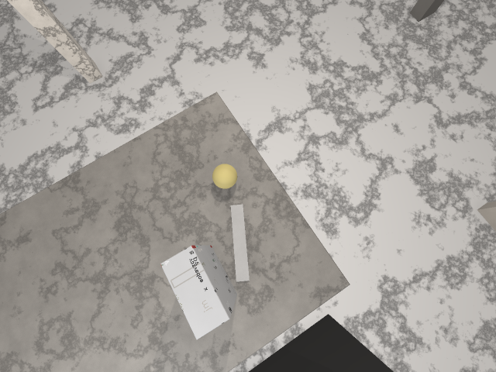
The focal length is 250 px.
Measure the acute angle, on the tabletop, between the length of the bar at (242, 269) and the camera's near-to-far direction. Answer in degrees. 2
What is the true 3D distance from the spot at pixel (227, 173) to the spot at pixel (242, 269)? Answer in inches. 8.3
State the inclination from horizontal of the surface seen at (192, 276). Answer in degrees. 0
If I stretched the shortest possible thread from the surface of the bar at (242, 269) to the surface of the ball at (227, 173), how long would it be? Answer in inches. 1.6
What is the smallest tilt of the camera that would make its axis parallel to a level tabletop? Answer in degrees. 76
